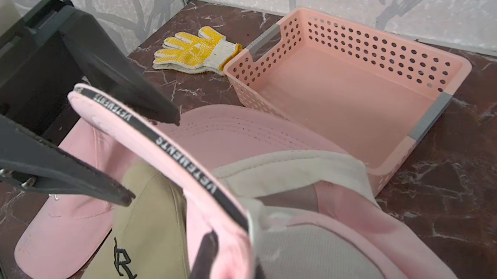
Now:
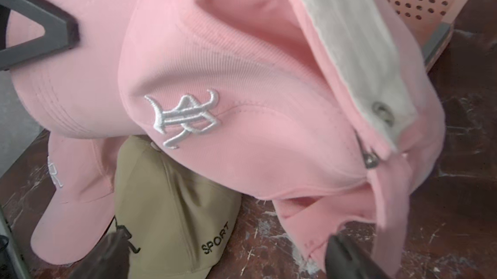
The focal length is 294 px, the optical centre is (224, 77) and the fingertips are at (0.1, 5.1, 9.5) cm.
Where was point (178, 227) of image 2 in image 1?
[179, 259]
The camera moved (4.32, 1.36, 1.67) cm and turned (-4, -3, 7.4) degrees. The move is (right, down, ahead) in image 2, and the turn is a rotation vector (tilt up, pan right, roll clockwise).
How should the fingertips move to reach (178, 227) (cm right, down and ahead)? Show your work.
In image 1: (179, 259)
Lens distortion: small
Corrected for the turn = (179, 259) rotated by (4, 3, -7.4) degrees = (217, 234)
Disparity in x = 217 - 178 = 39 px
Pixels from centre = 217 - 224 = -7 px
Depth = (focal length * move right - pixels from centre * move ahead) / disparity = (294 * 4.32 - (-7) * 1.67) / 39 = (1270.08 - (-11.69)) / 39 = 1281.77 / 39 = 32.9 cm
Right of the camera ~ -5.1 cm
Down from the camera ~ 15.6 cm
From the fingertips = (right, down, depth) - fingertips = (-5.1, 15.6, 32.9) - (0.1, 5.1, 9.5) = (-5.2, 10.5, 23.4) cm
Would the fingertips close on that exact spot? no
